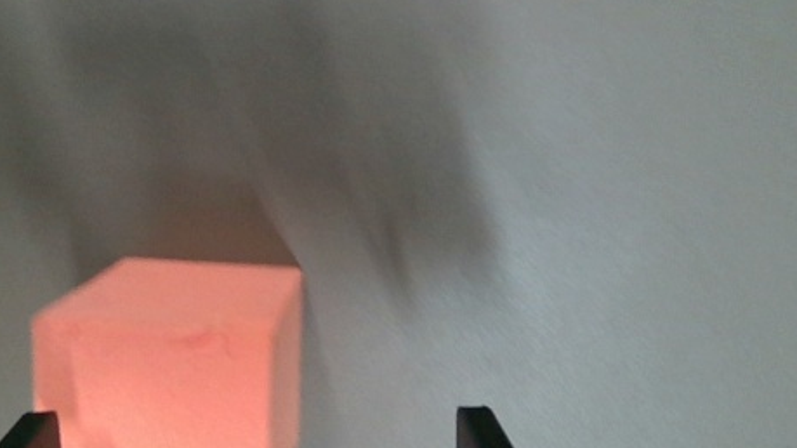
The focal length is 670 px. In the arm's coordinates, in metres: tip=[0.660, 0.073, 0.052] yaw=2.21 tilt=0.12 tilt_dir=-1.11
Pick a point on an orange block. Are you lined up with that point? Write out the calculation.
Orange block: pixel (167, 362)
Where the gripper would land: (260, 417)
Offset right in the picture ≈ -0.022 m
Offset up in the picture ≈ 0.016 m
Picture right, in the arm's axes = (cos(yaw), sin(yaw)) = (cos(2.21), sin(2.21)) = (-0.597, 0.803)
Picture up, in the arm's axes = (-sin(yaw), cos(yaw)) = (-0.803, -0.597)
Move = offset right × picture right + offset up × picture up = -0.022 × (-0.597, 0.803) + 0.016 × (-0.803, -0.597) = (0.000, -0.027) m
Goal = tip + move = (0.660, 0.073) + (0.000, -0.027) = (0.660, 0.046) m
Length of the move = √(0.000² + (-0.027)²) = 0.027 m
Lined up (within 0.02 m)? 0.027 ≥ 0.02, so no
